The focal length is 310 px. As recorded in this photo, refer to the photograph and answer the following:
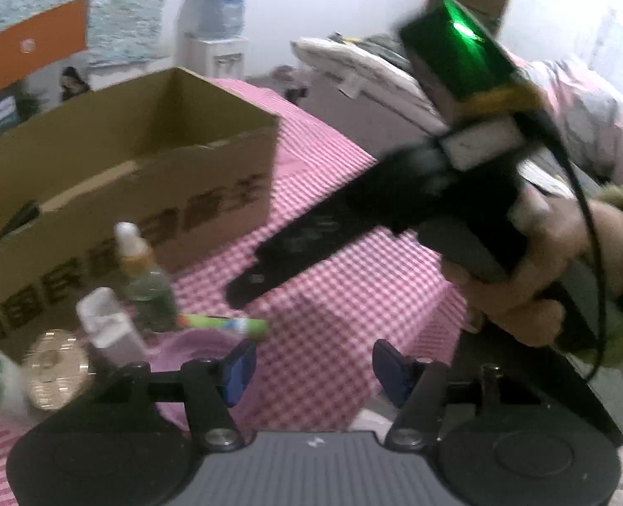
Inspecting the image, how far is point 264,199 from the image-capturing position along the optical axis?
27.1cm

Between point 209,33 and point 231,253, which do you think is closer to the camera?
point 231,253

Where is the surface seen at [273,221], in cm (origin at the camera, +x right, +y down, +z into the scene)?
(-3.7, -3.1, 30.6)

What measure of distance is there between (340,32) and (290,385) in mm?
2623

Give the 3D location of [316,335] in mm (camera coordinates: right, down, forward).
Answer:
(4, 63, 232)

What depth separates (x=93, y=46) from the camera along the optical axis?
108.8 centimetres

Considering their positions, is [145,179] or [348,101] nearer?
[145,179]

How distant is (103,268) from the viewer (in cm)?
18.5

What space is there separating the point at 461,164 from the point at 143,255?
0.167 metres

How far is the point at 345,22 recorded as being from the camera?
1.987m

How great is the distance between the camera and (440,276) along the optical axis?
29.0 cm

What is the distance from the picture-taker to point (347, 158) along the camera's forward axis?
0.412 metres

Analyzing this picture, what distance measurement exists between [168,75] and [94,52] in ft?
5.115

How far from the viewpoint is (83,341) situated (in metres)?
0.188

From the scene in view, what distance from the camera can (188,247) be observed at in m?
0.240

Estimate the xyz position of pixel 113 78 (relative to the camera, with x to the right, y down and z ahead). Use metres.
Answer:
(-1.119, -1.012, 1.310)

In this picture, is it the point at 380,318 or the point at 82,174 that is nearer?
the point at 380,318

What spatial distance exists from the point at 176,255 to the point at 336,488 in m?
0.227

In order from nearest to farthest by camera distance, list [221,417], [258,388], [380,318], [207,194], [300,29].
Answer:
[221,417] < [258,388] < [207,194] < [380,318] < [300,29]

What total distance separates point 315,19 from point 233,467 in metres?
2.505

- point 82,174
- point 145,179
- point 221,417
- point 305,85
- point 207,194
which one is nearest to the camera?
point 221,417

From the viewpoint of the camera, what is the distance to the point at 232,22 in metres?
1.358
